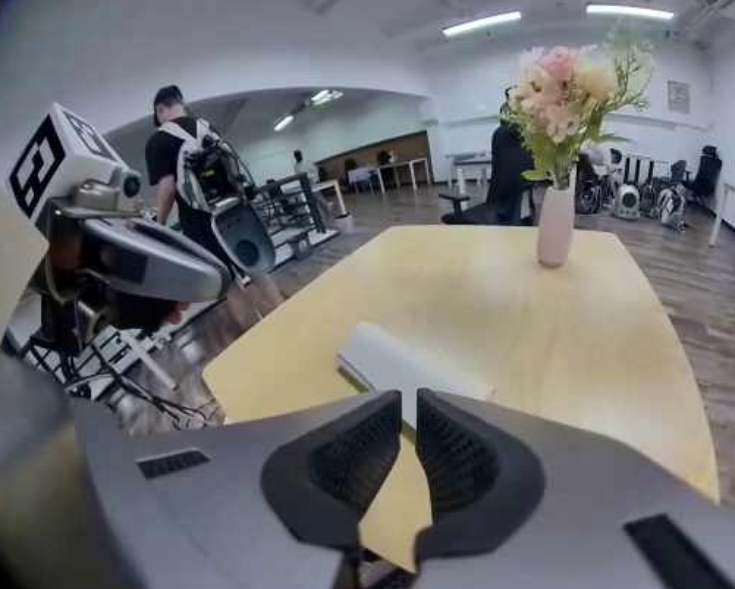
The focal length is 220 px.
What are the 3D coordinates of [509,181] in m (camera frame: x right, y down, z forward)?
(0.780, -0.639, 0.996)

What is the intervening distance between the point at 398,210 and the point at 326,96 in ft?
12.231

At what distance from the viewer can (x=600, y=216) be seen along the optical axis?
1851 millimetres

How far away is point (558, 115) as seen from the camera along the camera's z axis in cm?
13.3

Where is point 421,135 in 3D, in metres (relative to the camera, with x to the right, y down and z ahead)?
(1.212, -3.921, 4.631)

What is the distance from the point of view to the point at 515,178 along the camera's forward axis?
98.5 cm

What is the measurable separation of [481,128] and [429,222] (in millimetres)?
3259

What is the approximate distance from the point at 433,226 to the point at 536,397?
520mm

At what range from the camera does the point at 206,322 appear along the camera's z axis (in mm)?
2293

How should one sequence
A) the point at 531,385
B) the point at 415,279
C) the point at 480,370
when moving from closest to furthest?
1. the point at 531,385
2. the point at 480,370
3. the point at 415,279

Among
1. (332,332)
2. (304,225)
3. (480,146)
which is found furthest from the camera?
(480,146)

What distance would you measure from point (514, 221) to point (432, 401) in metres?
1.408

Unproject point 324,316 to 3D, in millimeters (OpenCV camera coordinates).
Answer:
(-72, 37, 378)

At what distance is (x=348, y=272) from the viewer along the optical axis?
1.634 ft

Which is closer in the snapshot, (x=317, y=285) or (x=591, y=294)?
(x=591, y=294)

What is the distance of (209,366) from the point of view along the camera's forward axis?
349 millimetres

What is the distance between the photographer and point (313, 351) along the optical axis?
0.314 meters

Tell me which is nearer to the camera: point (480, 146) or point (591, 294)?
point (591, 294)

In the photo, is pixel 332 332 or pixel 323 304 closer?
pixel 332 332

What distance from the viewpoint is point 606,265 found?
0.822ft

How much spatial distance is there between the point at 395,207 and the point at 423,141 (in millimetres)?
2392

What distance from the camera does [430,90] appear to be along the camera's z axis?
381.4cm

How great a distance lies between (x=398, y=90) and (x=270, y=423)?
512.9 centimetres
